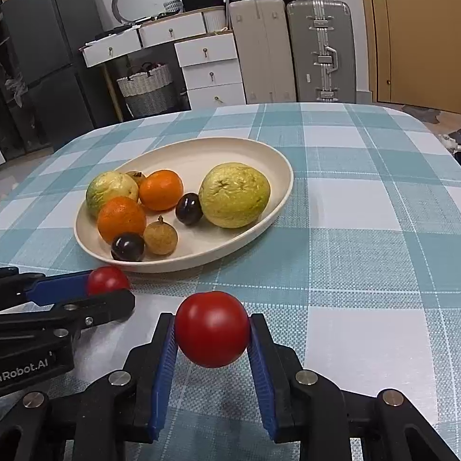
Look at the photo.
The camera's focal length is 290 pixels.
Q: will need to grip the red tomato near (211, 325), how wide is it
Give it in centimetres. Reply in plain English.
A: To grasp the red tomato near (211, 325), the gripper must open about 2.8 centimetres.
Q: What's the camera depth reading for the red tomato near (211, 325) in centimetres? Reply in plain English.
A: The range from the camera to the red tomato near (211, 325) is 10.3 centimetres.
